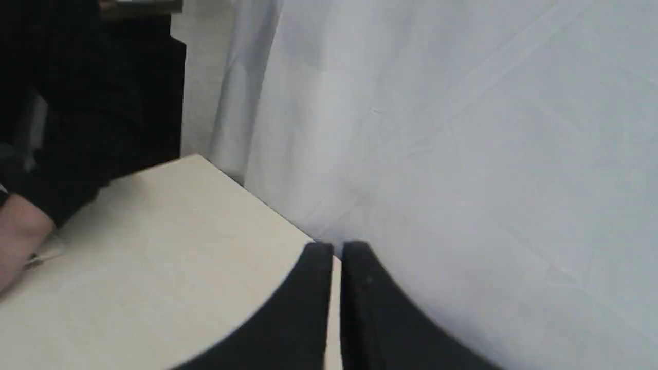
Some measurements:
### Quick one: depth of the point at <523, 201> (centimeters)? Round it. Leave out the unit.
55

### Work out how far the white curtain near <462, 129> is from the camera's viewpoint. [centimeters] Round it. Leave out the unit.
56

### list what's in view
A pale tabletop, a white cloth hanging behind it, part of a person in dark clothing, and the dark gripper fingers.

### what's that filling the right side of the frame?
It's a wrinkled white cloth hanging like a curtain.

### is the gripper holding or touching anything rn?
nothing that I can see

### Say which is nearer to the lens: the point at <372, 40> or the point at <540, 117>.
point at <540, 117>

